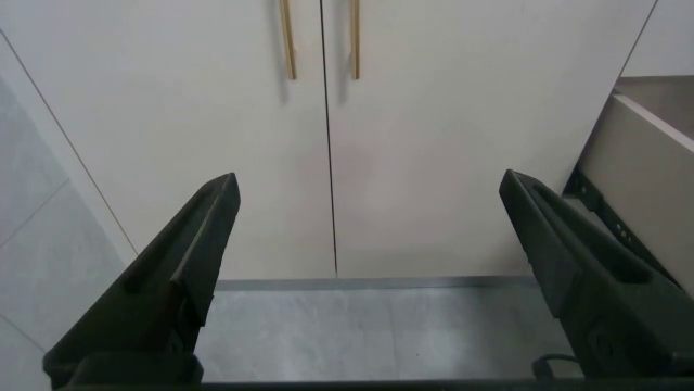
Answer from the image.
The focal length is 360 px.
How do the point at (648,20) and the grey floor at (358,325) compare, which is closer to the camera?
The point at (648,20)

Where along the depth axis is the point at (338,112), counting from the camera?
50.9 centimetres

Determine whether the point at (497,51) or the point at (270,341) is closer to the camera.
The point at (497,51)

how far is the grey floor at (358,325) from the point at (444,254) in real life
25.8 centimetres

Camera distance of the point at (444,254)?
72.0 centimetres

